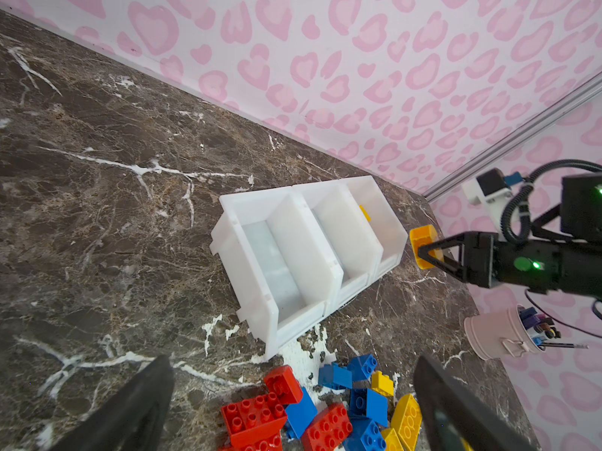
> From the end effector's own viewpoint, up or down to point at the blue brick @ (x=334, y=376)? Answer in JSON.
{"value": "down"}
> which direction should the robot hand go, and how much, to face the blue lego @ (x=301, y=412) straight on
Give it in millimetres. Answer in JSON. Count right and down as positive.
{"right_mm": 11, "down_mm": 229}
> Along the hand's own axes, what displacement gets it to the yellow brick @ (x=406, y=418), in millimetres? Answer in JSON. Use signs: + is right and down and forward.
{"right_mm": 167, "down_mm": 313, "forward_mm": 145}
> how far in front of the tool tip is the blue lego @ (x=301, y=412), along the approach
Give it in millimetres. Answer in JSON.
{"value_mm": 108}
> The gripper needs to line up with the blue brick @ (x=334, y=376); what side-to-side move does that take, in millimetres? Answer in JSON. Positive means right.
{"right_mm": 54}
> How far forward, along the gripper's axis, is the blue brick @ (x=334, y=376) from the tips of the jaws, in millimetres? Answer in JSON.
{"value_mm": 144}
